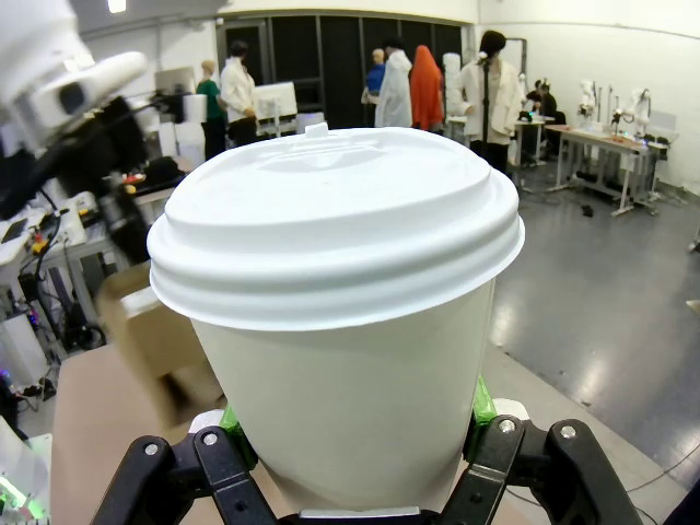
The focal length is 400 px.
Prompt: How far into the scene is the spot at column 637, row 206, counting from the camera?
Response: 389 cm.

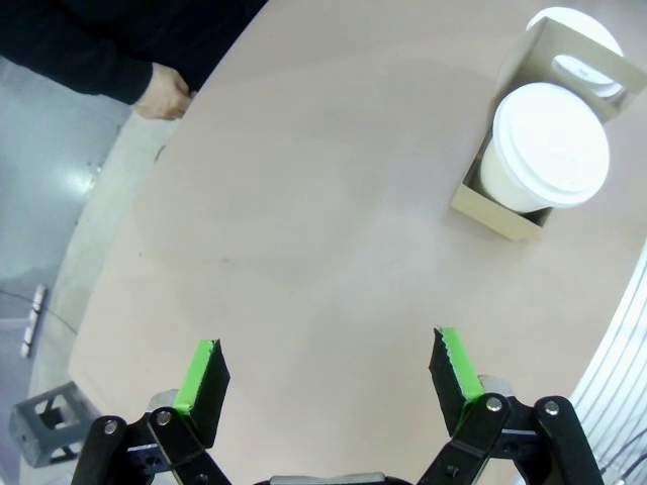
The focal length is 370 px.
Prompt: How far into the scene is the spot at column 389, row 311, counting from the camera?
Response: 39 cm.

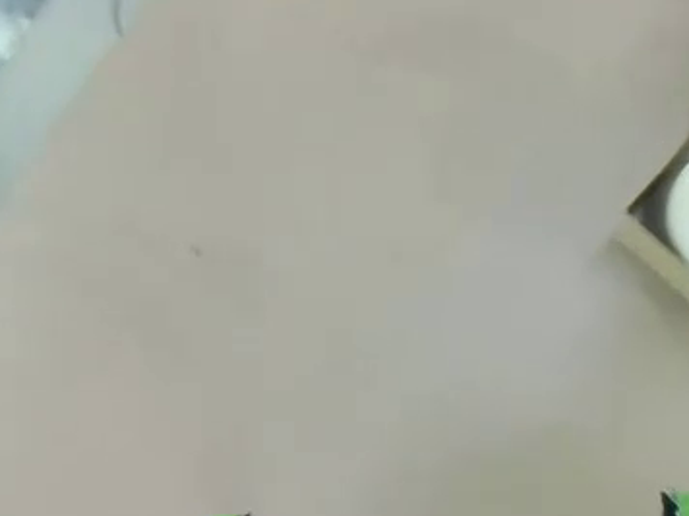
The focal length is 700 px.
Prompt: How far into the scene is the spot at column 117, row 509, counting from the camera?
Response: 47 cm.

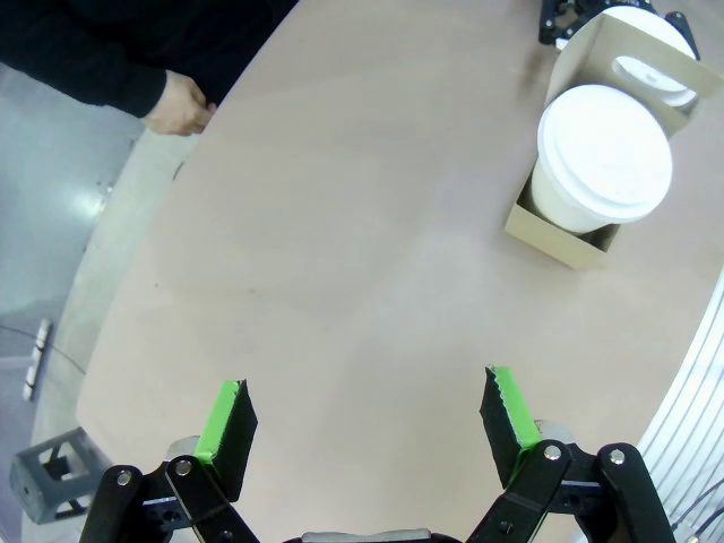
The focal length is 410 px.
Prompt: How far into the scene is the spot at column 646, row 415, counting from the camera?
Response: 33 cm.

